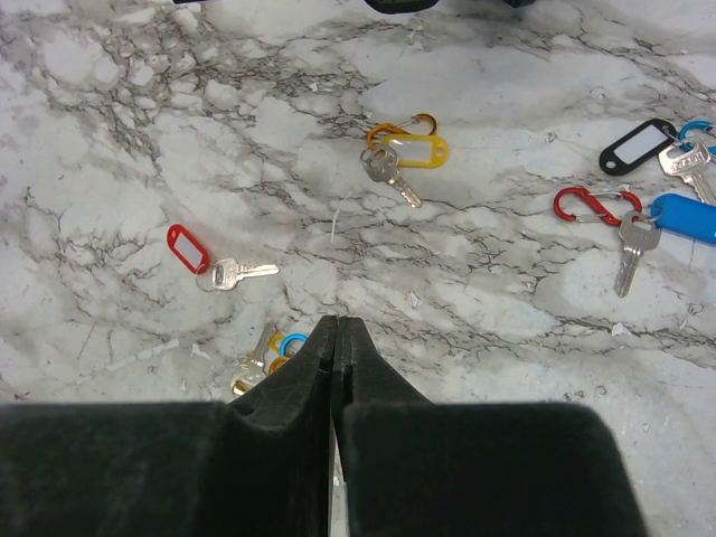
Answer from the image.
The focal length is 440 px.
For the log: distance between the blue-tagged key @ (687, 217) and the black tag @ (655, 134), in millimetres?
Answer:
Around 59 mm.
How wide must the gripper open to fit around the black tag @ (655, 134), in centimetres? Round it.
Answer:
Around 2 cm.
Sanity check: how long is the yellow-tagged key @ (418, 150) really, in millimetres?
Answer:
Around 37 mm.
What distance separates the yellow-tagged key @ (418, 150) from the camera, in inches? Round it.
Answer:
Around 12 in.
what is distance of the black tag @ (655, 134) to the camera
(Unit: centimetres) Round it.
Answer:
Around 28 cm.
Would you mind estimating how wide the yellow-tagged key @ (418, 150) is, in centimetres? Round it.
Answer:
Around 2 cm.
